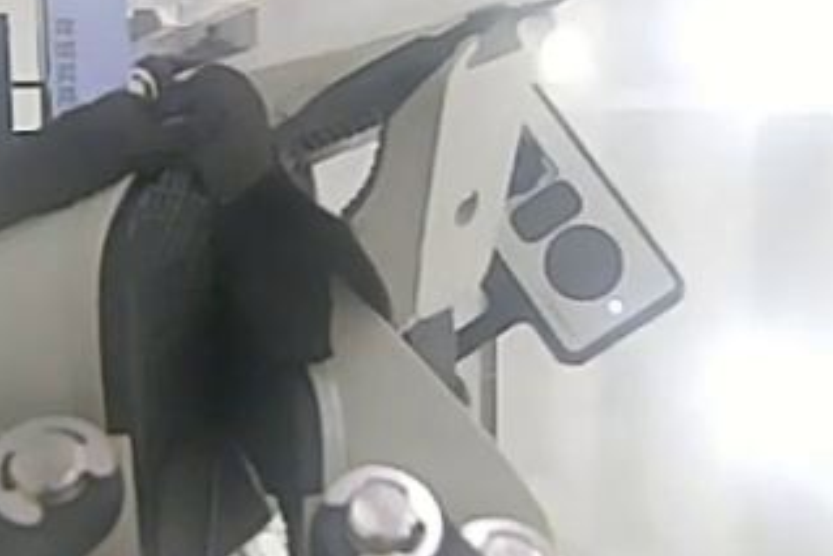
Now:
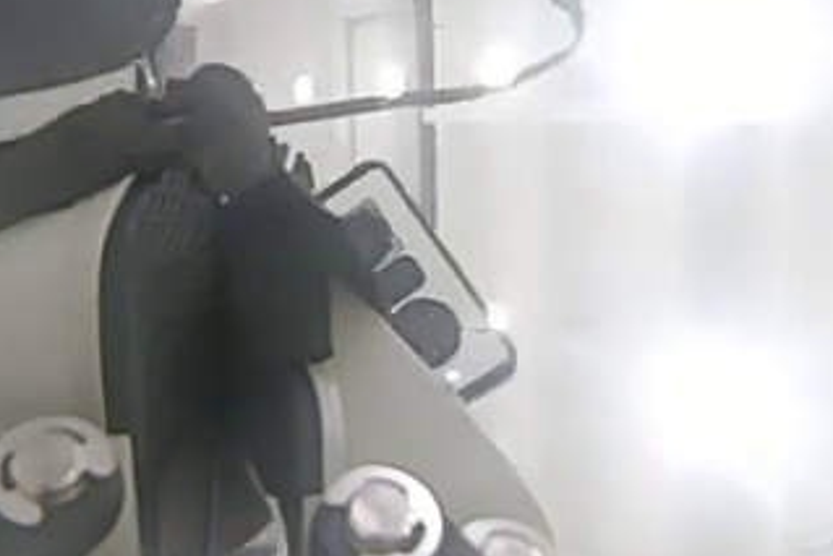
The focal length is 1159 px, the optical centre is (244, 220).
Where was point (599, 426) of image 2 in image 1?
[659, 422]
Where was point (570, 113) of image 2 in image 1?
[635, 99]
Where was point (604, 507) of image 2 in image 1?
[664, 505]
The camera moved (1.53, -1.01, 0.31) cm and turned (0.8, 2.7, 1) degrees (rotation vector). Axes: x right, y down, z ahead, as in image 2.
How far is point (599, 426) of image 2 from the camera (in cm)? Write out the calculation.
Match in image 1: (659, 422)
Lens distortion: small
Corrected for the turn = (659, 422) rotated by (-0.8, -2.7, -1) degrees = (603, 429)
Shift in x = 603 − 599 = 4 px, too small to triangulate
Depth ≈ 519.7 cm
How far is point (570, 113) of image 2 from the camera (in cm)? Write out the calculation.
Match in image 1: (635, 99)
Lens distortion: small
Corrected for the turn = (635, 99) rotated by (-0.8, -2.7, -1) degrees = (573, 111)
Shift in x = 573 − 570 = 3 px, too small to triangulate
Depth ≈ 524.1 cm
